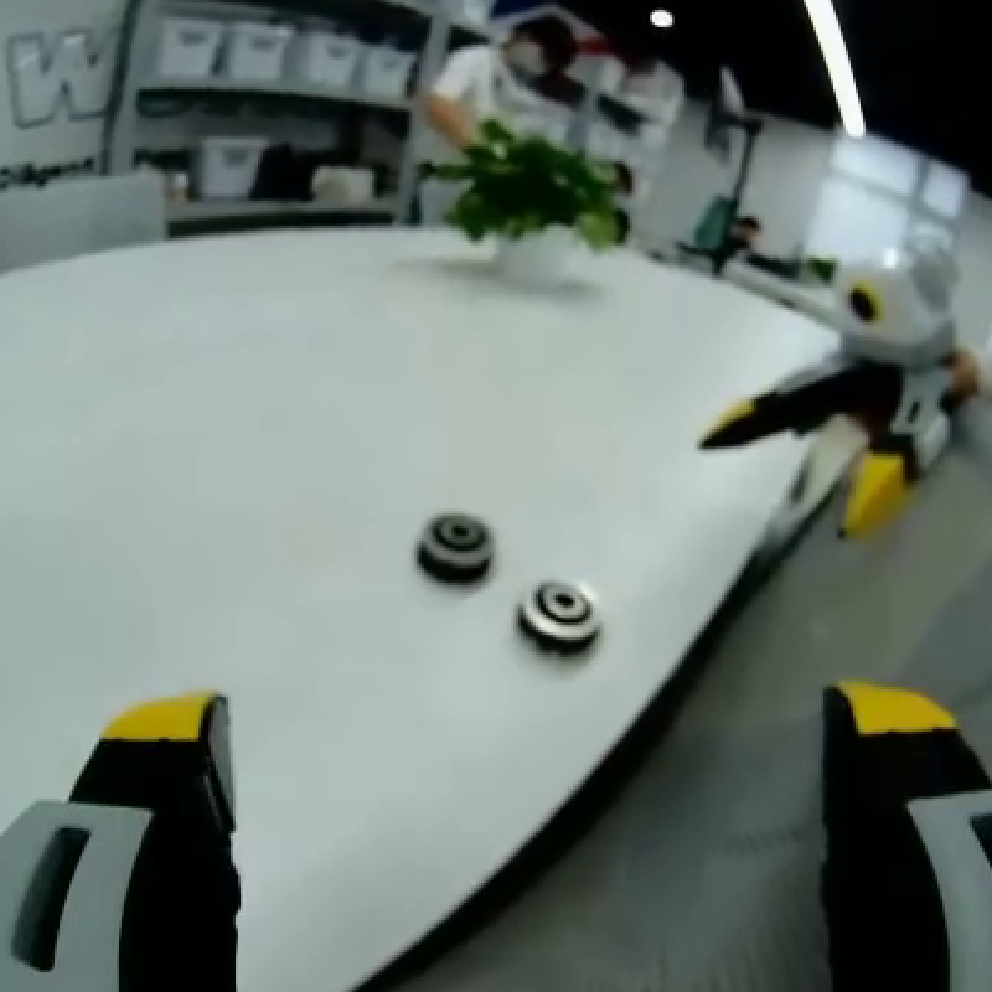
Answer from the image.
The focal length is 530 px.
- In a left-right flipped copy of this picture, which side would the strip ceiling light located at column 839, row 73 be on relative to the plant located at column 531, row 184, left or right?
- Left
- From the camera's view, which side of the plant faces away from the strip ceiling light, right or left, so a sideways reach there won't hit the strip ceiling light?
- Left
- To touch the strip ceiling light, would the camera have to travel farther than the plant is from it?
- Yes
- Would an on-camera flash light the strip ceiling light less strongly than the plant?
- Yes
